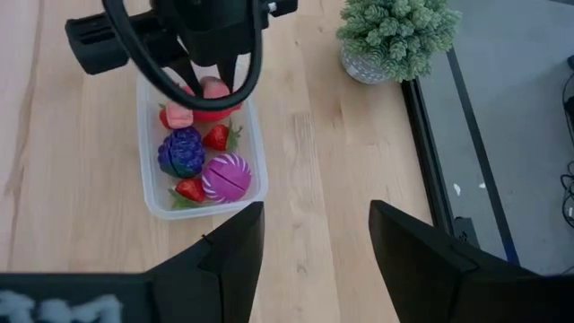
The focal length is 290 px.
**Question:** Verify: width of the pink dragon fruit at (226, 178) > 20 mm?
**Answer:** yes

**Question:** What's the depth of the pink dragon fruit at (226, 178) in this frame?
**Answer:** around 30.4 cm

